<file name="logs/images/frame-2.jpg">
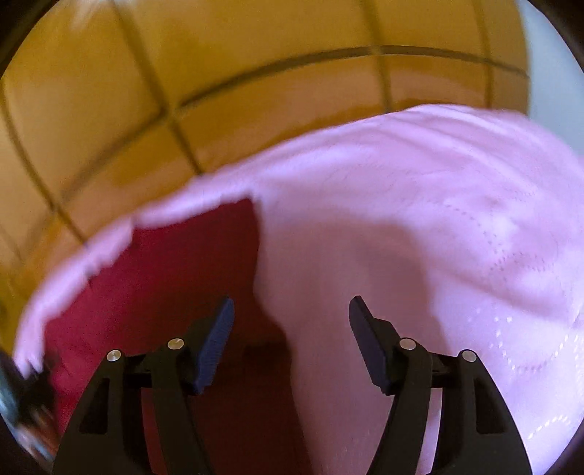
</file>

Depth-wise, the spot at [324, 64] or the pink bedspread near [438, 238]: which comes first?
The pink bedspread near [438, 238]
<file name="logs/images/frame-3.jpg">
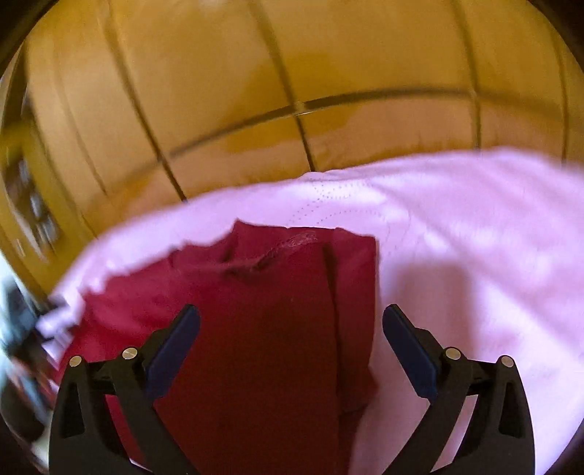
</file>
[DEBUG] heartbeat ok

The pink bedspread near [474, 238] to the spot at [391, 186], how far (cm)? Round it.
Around 14 cm
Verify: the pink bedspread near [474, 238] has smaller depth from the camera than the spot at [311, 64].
Yes
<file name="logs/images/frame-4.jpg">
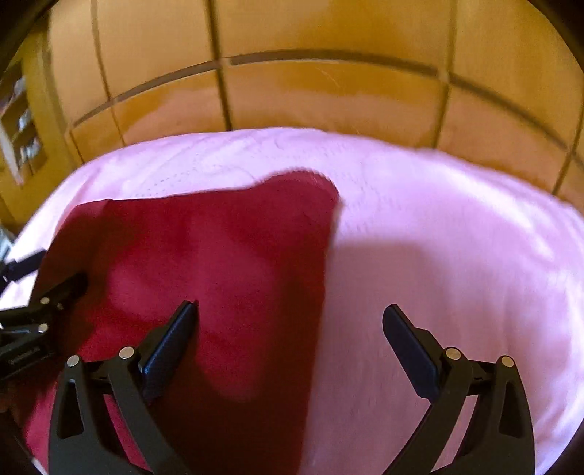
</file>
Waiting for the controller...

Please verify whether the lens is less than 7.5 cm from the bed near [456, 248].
No
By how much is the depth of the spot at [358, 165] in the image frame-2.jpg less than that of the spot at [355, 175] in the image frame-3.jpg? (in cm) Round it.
11 cm
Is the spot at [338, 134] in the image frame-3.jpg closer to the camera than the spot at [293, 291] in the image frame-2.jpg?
No
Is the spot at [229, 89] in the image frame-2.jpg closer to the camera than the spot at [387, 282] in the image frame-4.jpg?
No
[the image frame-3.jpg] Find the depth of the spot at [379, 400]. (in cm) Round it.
Around 12 cm
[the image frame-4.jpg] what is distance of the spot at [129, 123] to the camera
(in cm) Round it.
Around 43 cm
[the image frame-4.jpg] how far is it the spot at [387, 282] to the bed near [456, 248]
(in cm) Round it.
Around 8 cm
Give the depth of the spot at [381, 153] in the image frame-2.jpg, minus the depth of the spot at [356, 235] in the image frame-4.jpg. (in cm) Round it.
6 cm
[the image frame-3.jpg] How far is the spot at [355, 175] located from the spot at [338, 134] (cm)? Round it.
Around 12 cm
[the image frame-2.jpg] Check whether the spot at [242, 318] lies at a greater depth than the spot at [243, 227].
No
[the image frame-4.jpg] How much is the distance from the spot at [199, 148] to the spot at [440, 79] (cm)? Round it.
Around 42 cm
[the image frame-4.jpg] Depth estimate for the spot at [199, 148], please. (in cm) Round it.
Around 34 cm
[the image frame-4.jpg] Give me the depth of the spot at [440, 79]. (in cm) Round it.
Around 22 cm
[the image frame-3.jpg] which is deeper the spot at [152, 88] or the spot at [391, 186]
The spot at [152, 88]
